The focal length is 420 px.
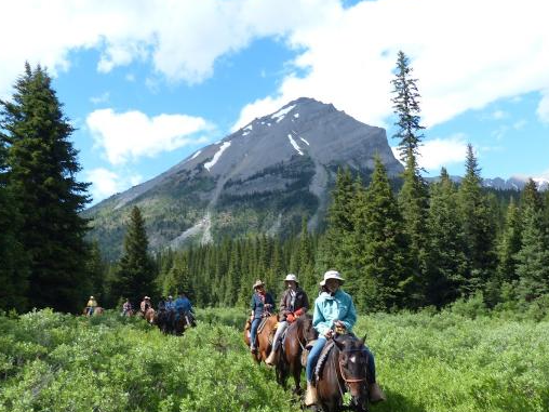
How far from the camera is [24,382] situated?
6.97m

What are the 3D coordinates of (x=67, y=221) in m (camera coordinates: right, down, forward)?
(-12.05, 0.89, 24.15)

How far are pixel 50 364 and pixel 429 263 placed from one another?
36.8m

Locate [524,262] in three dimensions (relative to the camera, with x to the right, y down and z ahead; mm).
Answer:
(24626, 5568, 42146)

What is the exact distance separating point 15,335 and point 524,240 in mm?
44123

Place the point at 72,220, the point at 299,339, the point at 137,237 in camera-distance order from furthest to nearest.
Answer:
the point at 137,237 > the point at 72,220 > the point at 299,339

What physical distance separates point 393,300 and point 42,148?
1144 inches

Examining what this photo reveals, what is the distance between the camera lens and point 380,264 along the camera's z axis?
36646 mm

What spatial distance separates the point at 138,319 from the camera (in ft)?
86.6

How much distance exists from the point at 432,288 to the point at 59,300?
3206 centimetres

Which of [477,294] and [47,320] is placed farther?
[477,294]

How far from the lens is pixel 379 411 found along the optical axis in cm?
881

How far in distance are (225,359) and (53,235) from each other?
1692 cm

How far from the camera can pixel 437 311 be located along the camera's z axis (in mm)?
34829

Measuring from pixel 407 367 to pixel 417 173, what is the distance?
3210 cm

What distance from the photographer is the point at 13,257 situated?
1848 cm

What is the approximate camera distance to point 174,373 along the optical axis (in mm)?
9649

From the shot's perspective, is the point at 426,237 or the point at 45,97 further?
the point at 426,237

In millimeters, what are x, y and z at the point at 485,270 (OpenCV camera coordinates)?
(20373, 6287, 41150)

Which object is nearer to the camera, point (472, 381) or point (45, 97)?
point (472, 381)

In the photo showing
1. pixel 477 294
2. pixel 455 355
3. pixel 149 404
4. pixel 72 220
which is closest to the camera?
pixel 149 404

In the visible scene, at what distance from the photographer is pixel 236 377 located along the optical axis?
999 cm

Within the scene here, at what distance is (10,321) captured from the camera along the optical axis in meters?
11.7
